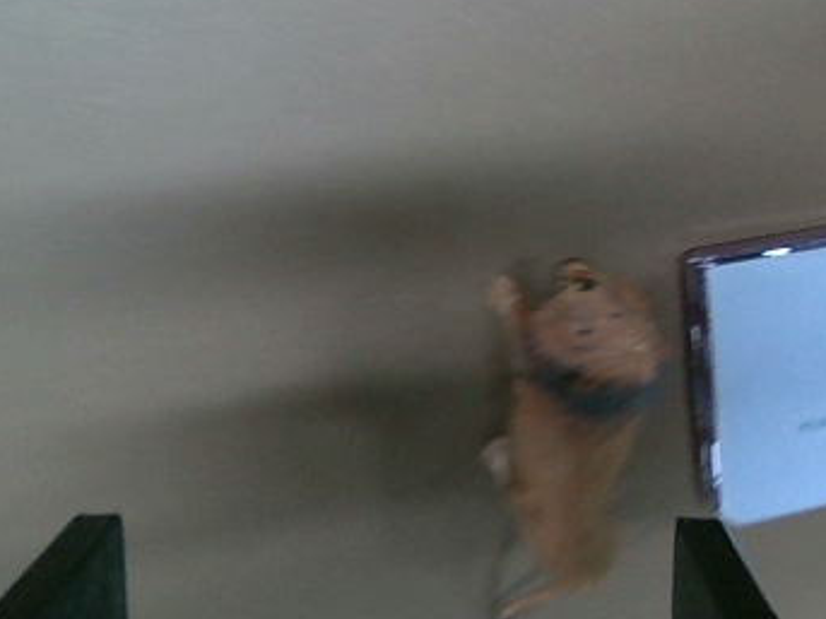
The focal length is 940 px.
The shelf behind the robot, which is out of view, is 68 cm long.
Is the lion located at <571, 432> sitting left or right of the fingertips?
right
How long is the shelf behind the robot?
The shelf behind the robot is 68 cm long.
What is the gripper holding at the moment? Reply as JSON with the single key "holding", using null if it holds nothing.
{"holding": null}
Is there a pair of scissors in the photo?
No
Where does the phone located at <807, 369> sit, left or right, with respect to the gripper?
right
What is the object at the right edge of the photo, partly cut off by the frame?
A device with a lit screen
